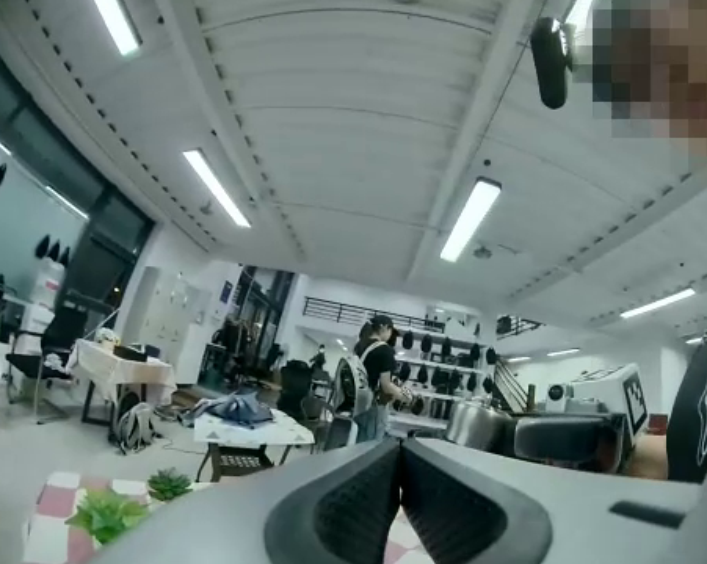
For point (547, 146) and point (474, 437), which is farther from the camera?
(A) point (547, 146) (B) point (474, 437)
(A) point (547, 146)
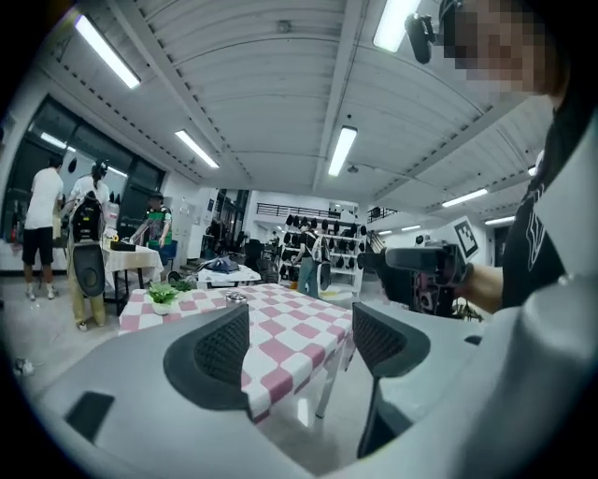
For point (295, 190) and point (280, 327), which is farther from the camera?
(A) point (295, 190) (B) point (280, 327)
(A) point (295, 190)
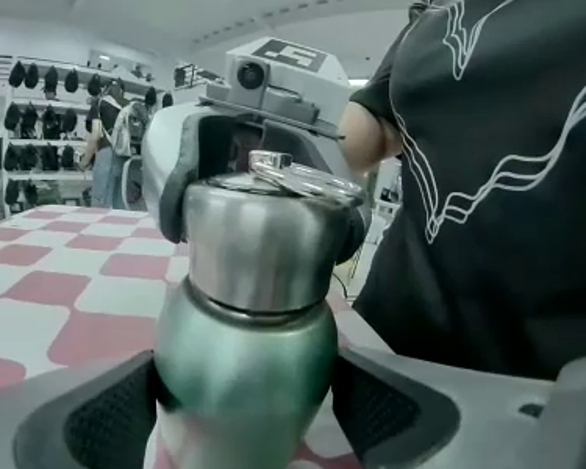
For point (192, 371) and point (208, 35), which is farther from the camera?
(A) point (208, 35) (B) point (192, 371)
(A) point (208, 35)
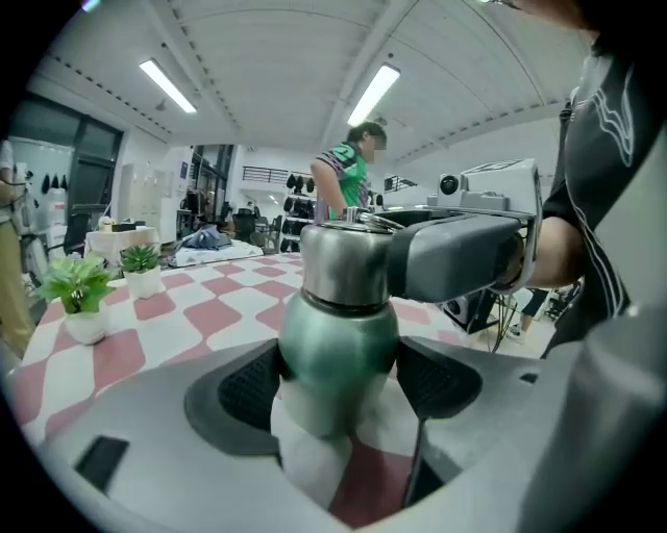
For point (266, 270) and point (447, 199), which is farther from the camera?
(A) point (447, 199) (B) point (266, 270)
(B) point (266, 270)
